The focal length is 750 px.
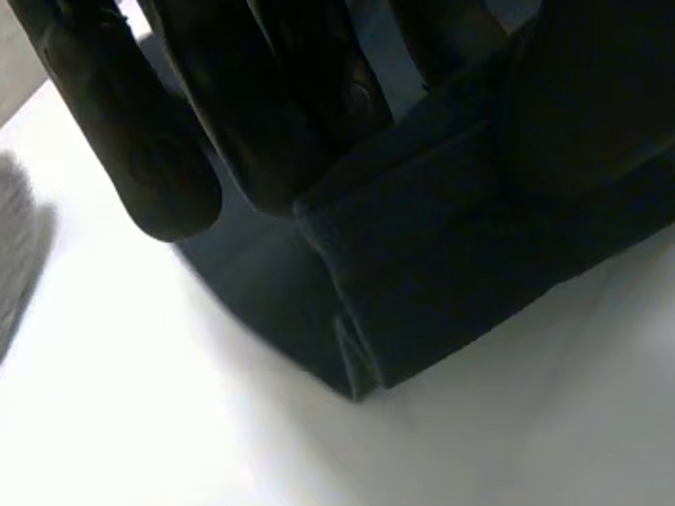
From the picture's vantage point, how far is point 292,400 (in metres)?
0.164

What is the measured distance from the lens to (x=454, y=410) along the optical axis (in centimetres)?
13.6

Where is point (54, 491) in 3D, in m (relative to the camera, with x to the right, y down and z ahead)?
(-0.073, 0.061, 0.196)

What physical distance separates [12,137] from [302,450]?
433 millimetres

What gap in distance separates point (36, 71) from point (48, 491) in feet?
1.509

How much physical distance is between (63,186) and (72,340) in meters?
0.128

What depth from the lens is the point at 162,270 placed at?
0.781ft

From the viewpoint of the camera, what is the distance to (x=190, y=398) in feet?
0.610

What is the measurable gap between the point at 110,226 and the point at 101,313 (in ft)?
0.169

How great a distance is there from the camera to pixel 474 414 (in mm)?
132

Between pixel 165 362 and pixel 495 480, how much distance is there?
0.110 m

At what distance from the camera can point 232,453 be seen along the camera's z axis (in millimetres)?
164

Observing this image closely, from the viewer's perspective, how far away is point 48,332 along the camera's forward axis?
261mm

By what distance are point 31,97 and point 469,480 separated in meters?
0.546

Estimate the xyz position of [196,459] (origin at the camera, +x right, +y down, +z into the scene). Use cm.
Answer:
(-3.2, 4.6, 17.0)

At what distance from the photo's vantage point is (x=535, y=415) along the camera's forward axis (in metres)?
0.125

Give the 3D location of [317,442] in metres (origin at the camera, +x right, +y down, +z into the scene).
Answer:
(-0.004, 0.038, 0.151)

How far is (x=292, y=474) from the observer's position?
149 millimetres
